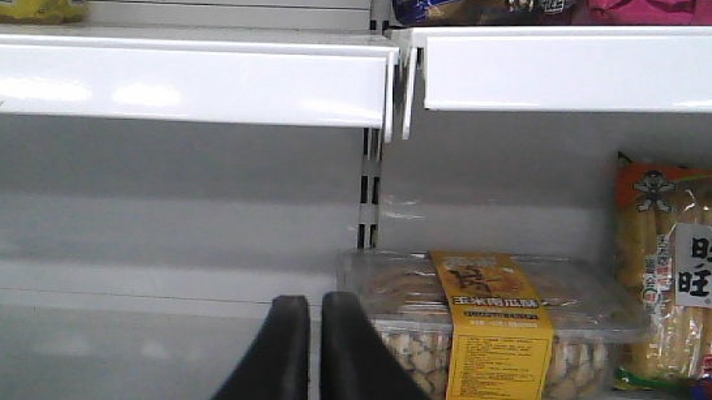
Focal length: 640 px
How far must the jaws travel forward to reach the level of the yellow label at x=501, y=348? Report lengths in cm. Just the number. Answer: 30.2
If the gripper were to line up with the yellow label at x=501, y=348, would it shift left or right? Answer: right
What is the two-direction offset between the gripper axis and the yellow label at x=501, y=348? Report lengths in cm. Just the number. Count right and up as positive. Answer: [14.3, -22.1]
